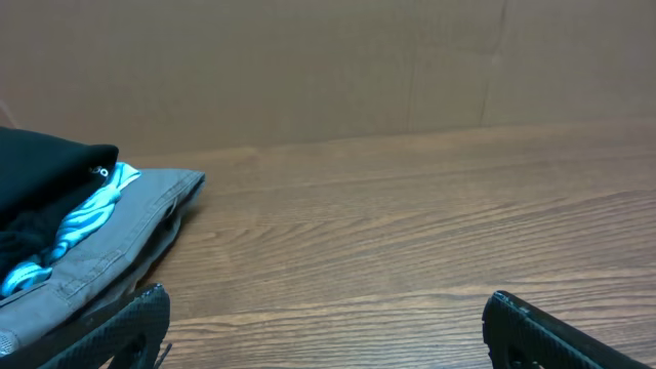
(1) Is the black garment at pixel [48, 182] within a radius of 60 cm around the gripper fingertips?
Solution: yep
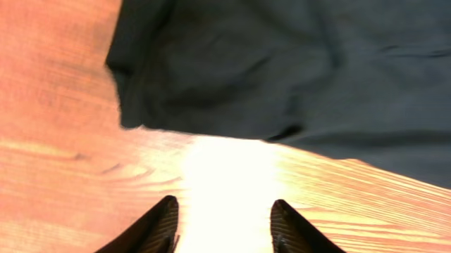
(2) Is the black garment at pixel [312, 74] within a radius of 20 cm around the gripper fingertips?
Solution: yep
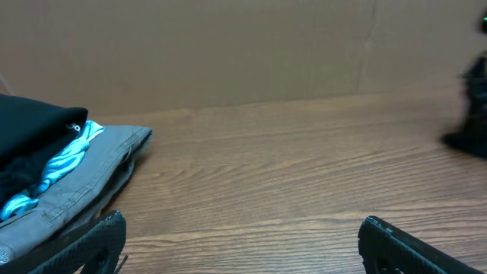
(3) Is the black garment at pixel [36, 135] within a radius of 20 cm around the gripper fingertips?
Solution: nope
